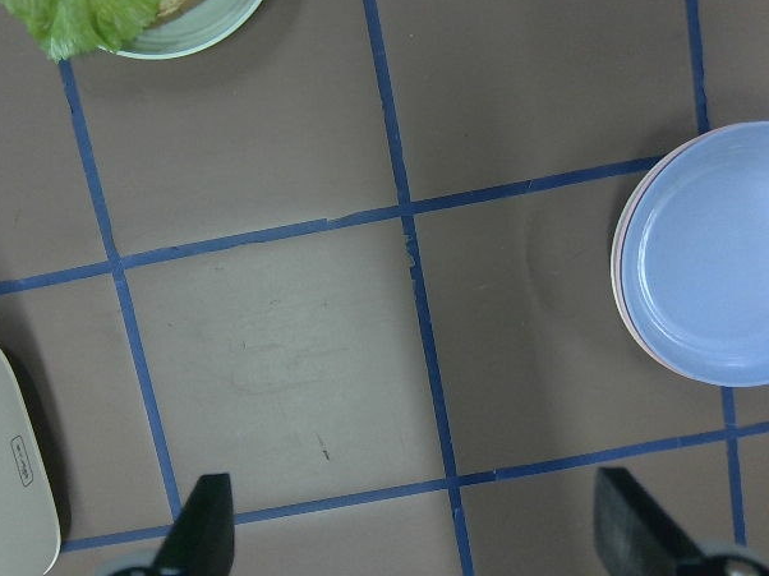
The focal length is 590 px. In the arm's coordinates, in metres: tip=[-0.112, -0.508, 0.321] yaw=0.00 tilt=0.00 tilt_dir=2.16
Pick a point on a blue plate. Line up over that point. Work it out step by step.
Blue plate: at (696, 238)
Spot straight below the gripper: (382, 297)
Error right in the picture ≈ 0.250 m
Error up in the picture ≈ 0.045 m
Picture right, in the arm's axes = (cos(yaw), sin(yaw)) = (cos(0.00), sin(0.00)) = (1.000, 0.000)
Picture up, in the arm's axes = (-sin(yaw), cos(yaw)) = (0.000, 1.000)
Move = error right × picture right + error up × picture up = 0.250 × (1.000, 0.000) + 0.045 × (0.000, 1.000) = (0.250, 0.045) m
Target = tip + move = (-0.112, -0.508) + (0.250, 0.045) = (0.138, -0.463) m
Length of the move = √(0.250² + 0.045²) = 0.254 m
Already lined up (within 0.02 m)? 0.254 ≥ 0.02, so no
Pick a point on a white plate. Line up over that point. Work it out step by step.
White plate: at (225, 10)
Spot straight below the gripper: (382, 297)
Error right in the picture ≈ -0.117 m
Error up in the picture ≈ 0.225 m
Picture right, in the arm's axes = (cos(yaw), sin(yaw)) = (cos(0.00), sin(0.00)) = (1.000, 0.000)
Picture up, in the arm's axes = (-sin(yaw), cos(yaw)) = (0.000, 1.000)
Move = error right × picture right + error up × picture up = -0.117 × (1.000, 0.000) + 0.225 × (0.000, 1.000) = (-0.117, 0.225) m
Target = tip + move = (-0.112, -0.508) + (-0.117, 0.225) = (-0.229, -0.283) m
Length of the move = √((-0.117)² + 0.225²) = 0.254 m
Already lined up (within 0.02 m)? 0.254 ≥ 0.02, so no
